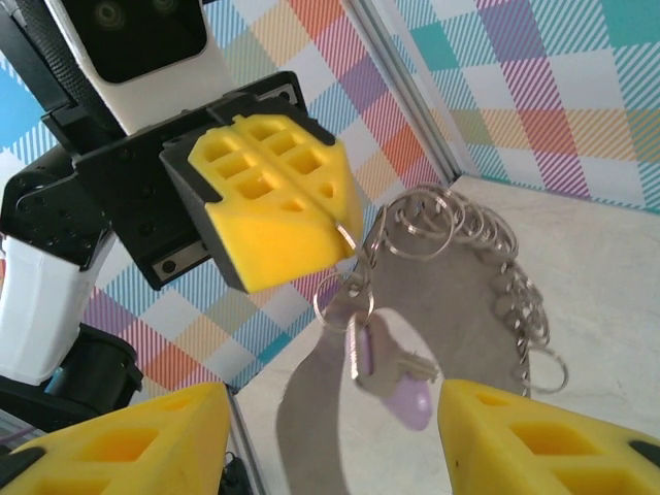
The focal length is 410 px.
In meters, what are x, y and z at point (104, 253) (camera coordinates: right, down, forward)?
(-0.167, 0.003, 0.304)

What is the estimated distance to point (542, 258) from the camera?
645 millimetres

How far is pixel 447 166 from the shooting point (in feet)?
3.16

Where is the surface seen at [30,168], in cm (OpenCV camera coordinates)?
(-18.2, -5.0, 24.7)

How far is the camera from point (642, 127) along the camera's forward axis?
0.52m

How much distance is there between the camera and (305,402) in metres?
0.73

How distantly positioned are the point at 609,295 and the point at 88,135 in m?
0.62

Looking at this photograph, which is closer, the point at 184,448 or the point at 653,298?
the point at 184,448

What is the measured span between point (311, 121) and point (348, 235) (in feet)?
0.17

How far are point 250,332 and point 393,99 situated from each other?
59.8 centimetres

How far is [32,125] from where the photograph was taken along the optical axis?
2.086ft

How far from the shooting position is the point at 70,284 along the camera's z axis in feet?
0.99

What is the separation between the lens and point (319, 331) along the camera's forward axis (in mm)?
840

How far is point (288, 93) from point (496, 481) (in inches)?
6.61

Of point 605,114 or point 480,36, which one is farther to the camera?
point 480,36

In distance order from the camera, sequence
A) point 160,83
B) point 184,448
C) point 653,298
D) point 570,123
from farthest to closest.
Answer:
point 570,123 > point 653,298 > point 160,83 > point 184,448

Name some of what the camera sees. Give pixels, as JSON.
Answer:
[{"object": "keyring", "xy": [509, 248]}]

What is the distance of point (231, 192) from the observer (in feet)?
0.40
